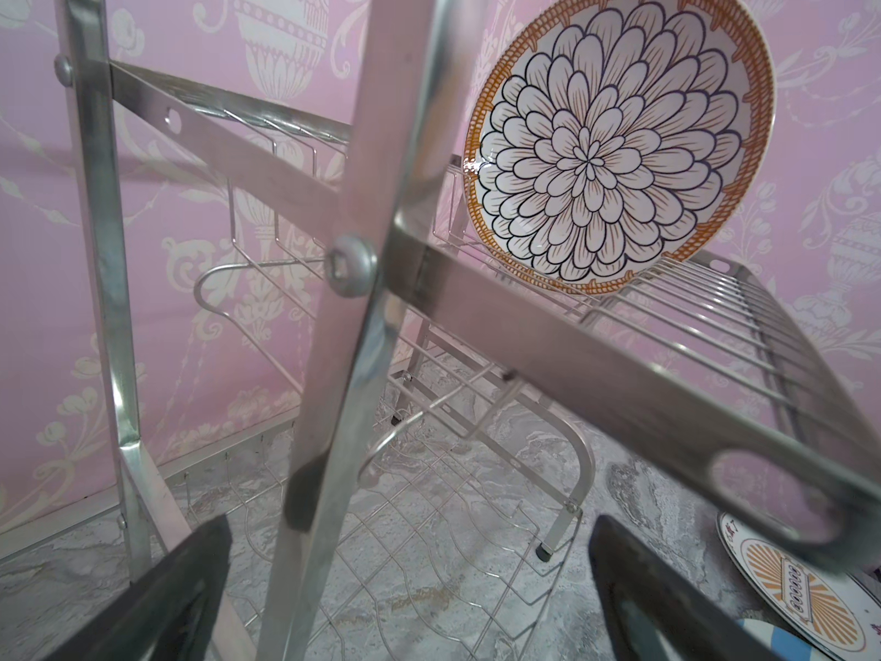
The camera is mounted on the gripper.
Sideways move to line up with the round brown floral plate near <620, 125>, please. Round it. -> Right: 16 cm
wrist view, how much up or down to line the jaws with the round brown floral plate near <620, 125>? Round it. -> Up: 9 cm
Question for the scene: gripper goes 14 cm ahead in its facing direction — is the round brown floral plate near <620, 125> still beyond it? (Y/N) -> Y
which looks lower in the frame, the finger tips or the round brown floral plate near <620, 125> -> The finger tips
